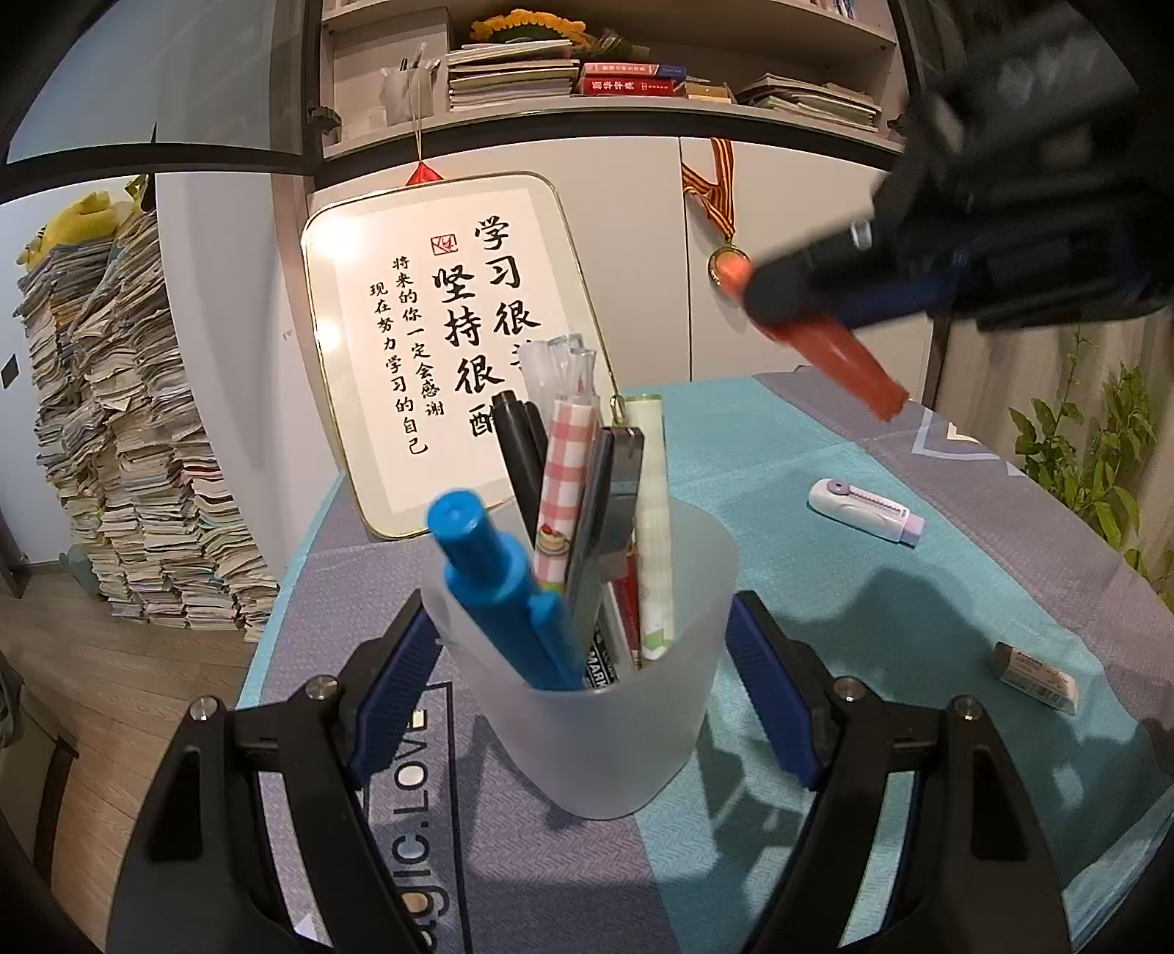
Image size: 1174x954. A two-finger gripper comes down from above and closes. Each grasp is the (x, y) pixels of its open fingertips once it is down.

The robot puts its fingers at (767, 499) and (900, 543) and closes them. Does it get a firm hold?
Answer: No

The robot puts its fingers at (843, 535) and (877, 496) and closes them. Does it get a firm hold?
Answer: Yes

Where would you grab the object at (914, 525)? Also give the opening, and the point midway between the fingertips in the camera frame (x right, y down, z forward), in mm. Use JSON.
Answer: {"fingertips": [[806, 490], [927, 542]], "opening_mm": 90, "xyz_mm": [171, 23, 241]}

